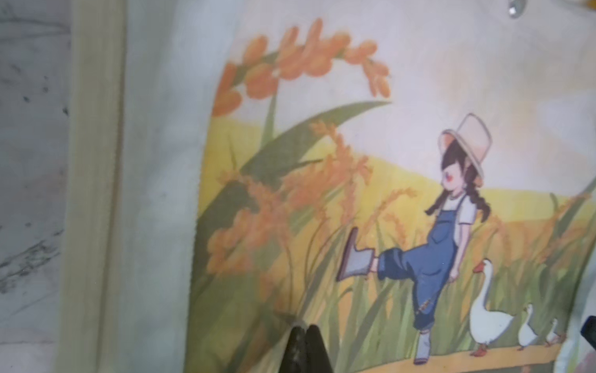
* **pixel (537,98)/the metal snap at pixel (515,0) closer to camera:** metal snap at pixel (515,0)
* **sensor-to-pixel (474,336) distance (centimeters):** 16.6
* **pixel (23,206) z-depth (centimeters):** 8.5
